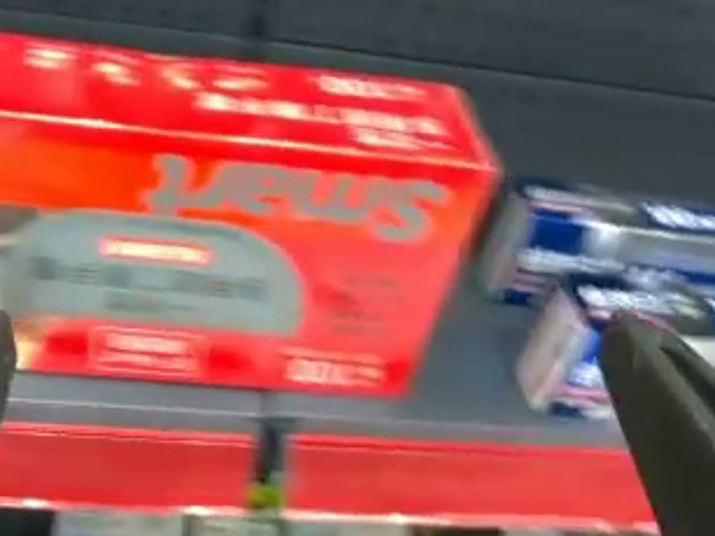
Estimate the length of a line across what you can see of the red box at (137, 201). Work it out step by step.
True size ≈ 13.0 cm
Endpoints: (117, 373), (155, 56)
Apparent size = √((155 − 117)² + (373 − 56)²) = 319 px
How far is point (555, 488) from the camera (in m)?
0.359
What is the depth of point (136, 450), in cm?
32.3
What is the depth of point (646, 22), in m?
0.515
